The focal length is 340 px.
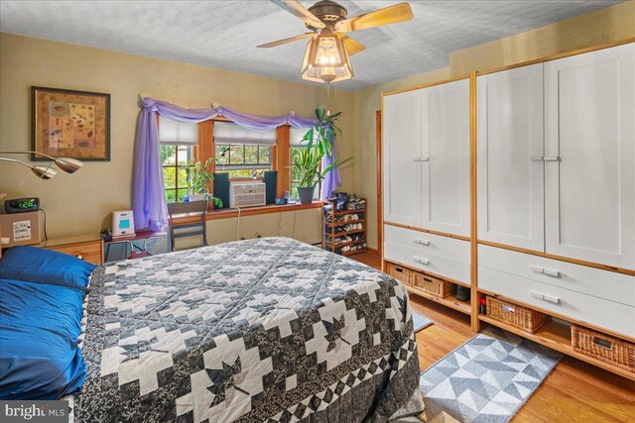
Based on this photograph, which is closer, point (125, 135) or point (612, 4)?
point (612, 4)

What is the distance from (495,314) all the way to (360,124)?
3.56 metres

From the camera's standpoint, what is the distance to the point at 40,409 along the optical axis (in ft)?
3.48

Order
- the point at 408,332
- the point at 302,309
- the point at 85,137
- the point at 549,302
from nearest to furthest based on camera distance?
the point at 302,309 → the point at 408,332 → the point at 549,302 → the point at 85,137

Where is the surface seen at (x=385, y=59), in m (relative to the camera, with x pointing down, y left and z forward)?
(-1.70, -0.76, 3.81)

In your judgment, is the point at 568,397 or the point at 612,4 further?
the point at 612,4

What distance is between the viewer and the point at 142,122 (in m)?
3.61

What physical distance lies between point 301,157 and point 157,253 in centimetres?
234

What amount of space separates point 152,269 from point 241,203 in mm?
2202

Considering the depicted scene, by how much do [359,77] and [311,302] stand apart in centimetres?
370

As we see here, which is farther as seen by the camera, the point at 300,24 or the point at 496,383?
the point at 300,24

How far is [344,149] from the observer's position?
5.47 m

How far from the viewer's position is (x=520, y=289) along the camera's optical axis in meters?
2.57

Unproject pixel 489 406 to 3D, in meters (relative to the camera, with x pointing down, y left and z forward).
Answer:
(1.15, -1.02, 2.01)

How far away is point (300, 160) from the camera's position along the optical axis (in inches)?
196

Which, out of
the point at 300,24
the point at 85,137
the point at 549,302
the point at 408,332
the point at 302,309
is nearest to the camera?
the point at 302,309

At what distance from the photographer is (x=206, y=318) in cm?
159

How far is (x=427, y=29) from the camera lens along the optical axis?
2.94m

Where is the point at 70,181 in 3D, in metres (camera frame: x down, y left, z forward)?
(-0.29, 2.41, 3.33)

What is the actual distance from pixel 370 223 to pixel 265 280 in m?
3.54

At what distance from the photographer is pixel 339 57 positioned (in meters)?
2.00

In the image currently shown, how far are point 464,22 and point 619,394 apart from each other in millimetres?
2848

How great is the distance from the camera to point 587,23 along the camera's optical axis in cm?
266
